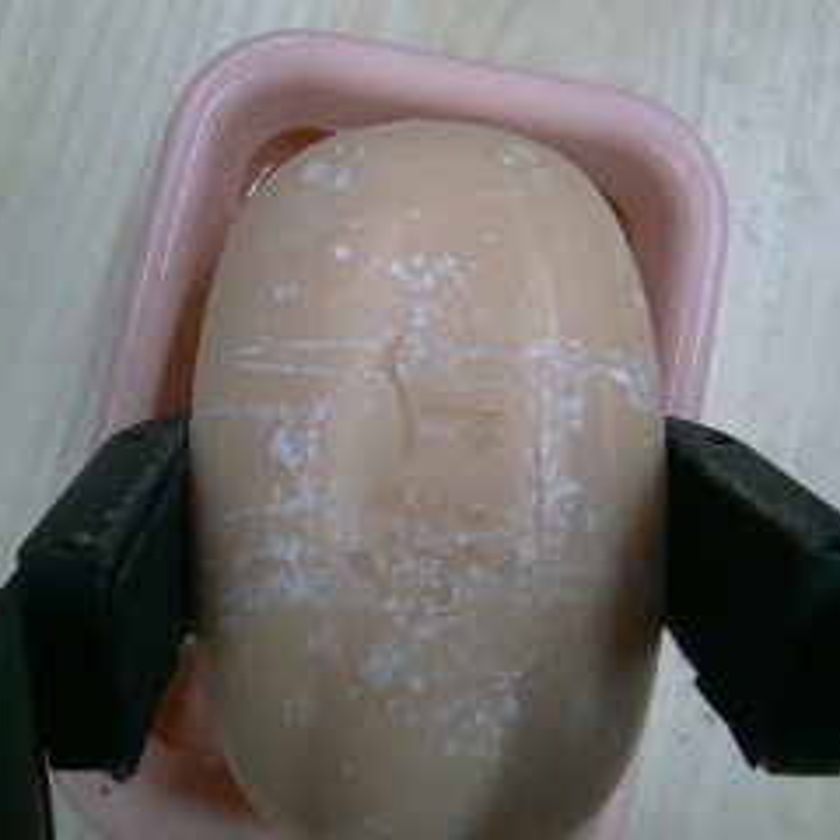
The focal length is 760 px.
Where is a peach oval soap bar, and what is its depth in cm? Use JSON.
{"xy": [428, 418], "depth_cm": 7.5}
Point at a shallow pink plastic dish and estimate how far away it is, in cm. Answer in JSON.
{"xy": [302, 85], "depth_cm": 11.7}
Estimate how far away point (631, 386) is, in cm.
8.1
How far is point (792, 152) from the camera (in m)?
0.144
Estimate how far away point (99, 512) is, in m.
0.072
